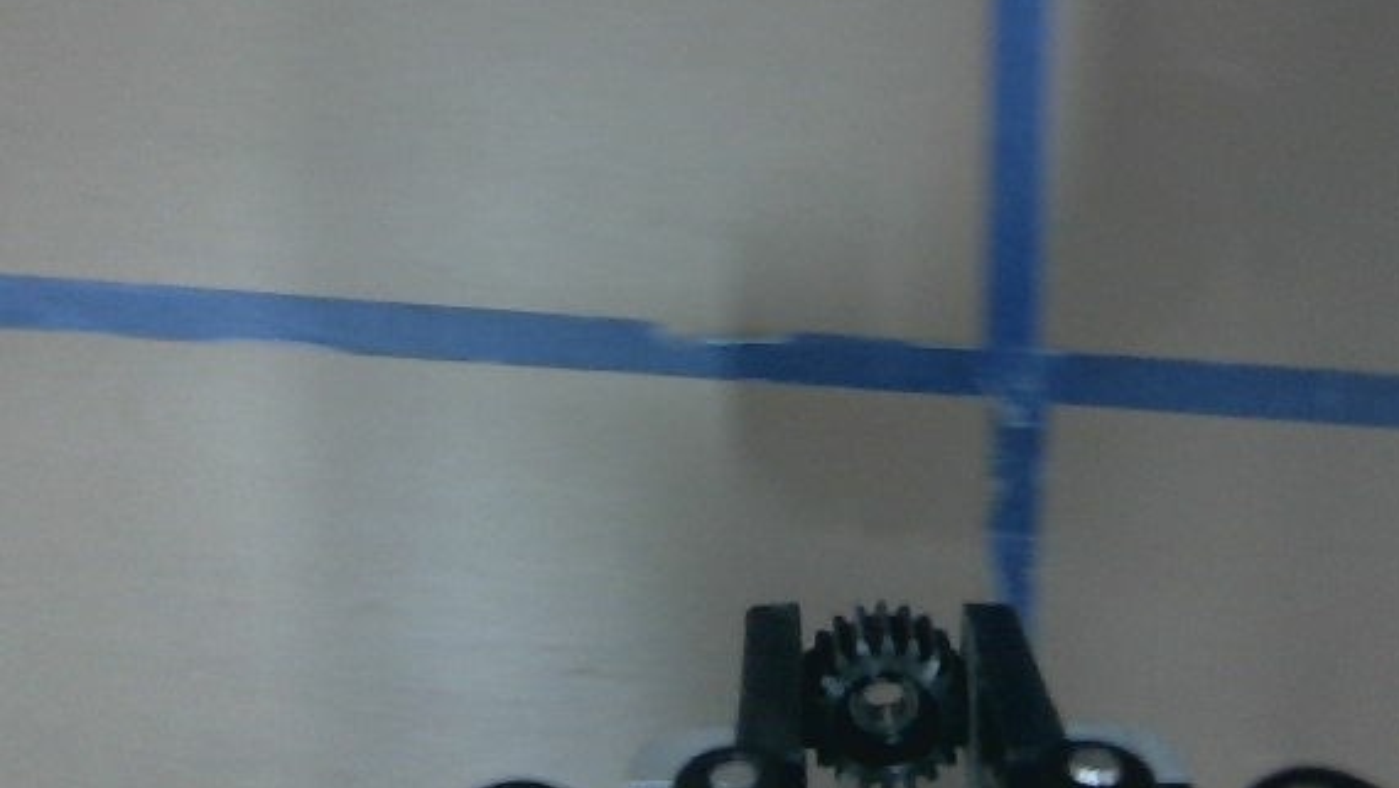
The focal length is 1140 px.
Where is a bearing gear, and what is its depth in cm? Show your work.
Pixel: (887, 686)
Opposite edges: (809, 701), (963, 694)
Size in the image = sqrt((963 - 809)^2 + (701 - 694)^2) = 154 px
True size ≈ 1.9 cm
Depth = focal length * true size / size in the image = 1140 * 1.9 / 154 = 14.1 cm
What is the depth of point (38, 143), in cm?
20.0
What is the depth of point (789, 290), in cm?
20.0
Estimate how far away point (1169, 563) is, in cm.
20.8
